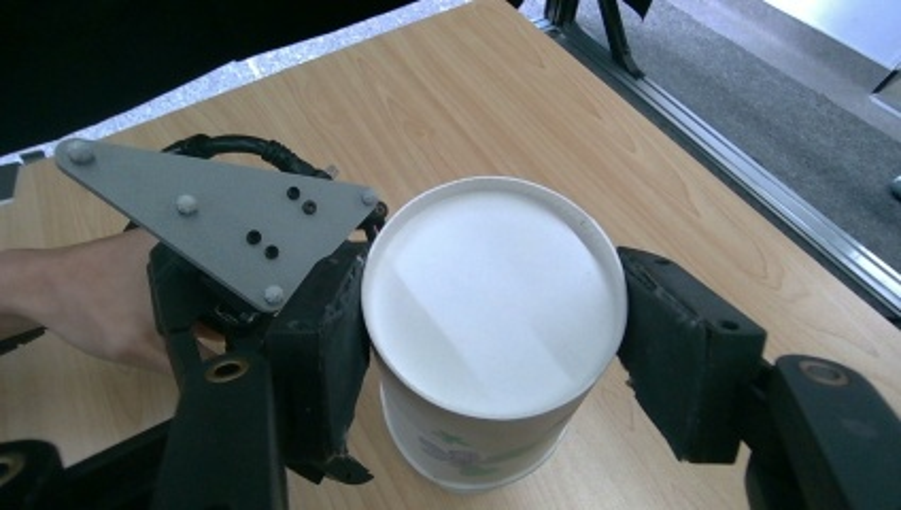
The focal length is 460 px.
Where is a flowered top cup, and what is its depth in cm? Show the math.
Location: (494, 309)
Opposite edges: (377, 352), (625, 306)
Span in the image = √((625 - 377)² + (352 - 306)²) = 252 px
Real span ≈ 4.8 cm
Depth = focal length · real span / span in the image = 460 · 4.8 / 252 = 8.8 cm
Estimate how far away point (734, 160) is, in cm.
119.2
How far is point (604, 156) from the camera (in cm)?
43.1
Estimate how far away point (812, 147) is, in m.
1.23
